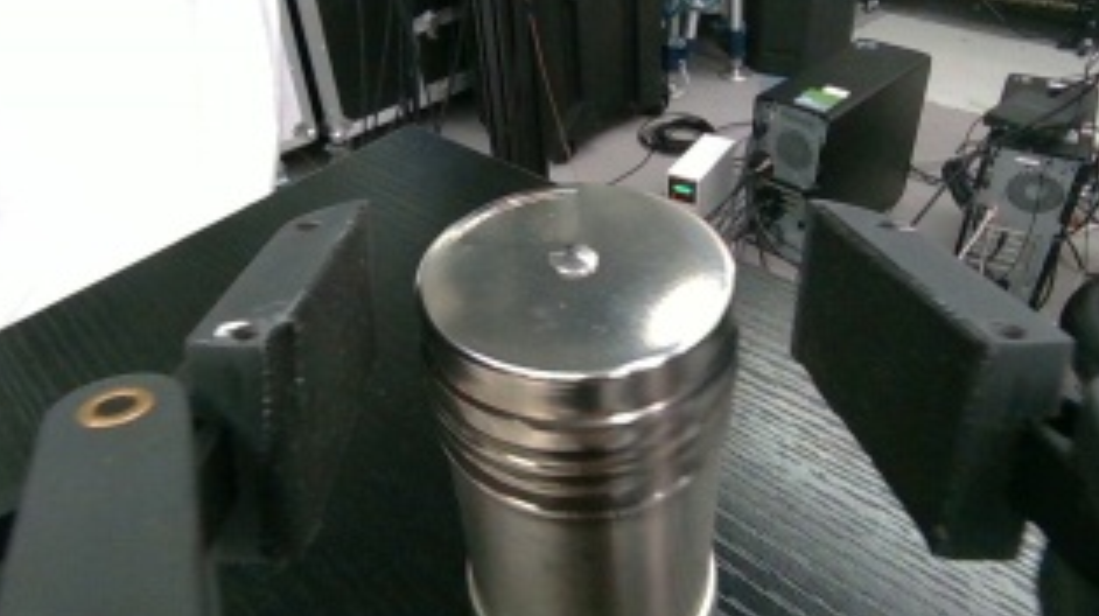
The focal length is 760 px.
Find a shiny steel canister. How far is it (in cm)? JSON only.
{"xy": [575, 278], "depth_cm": 9.8}
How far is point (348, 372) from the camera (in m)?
0.088
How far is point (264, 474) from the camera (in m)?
0.069
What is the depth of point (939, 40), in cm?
246.5
